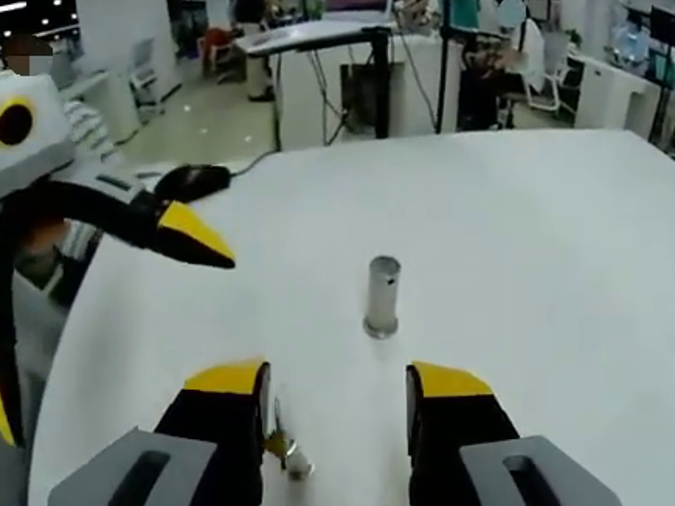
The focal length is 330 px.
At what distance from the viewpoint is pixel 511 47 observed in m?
1.60

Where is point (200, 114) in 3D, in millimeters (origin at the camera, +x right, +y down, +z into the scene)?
(-1443, -1440, 3018)

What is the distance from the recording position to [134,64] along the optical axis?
8.100 feet

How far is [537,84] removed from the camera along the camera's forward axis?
5.426 feet

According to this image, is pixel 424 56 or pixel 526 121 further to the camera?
pixel 526 121

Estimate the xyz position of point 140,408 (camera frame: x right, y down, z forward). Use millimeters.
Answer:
(-141, 118, 188)

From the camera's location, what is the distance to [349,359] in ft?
0.74

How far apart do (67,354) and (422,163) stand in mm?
478

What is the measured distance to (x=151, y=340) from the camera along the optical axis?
0.23m

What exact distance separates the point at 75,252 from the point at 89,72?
3173mm

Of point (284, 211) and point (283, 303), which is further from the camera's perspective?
point (284, 211)

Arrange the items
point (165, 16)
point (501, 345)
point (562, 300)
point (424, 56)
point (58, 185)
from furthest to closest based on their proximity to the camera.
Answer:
point (165, 16) → point (424, 56) → point (562, 300) → point (501, 345) → point (58, 185)

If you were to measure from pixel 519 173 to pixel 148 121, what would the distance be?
379.7 cm

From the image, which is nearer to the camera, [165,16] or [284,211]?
[284,211]

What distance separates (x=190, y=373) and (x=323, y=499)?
130 millimetres

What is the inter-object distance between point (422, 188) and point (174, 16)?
5.35 m

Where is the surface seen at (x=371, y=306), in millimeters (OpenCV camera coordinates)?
(23, 37, 222)

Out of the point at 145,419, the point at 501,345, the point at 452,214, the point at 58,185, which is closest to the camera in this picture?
the point at 58,185

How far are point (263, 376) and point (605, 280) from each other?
335mm

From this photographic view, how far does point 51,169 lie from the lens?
133mm

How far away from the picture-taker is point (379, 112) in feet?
2.46

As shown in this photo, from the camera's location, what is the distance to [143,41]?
246.9cm

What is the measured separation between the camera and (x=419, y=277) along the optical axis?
28.0 centimetres
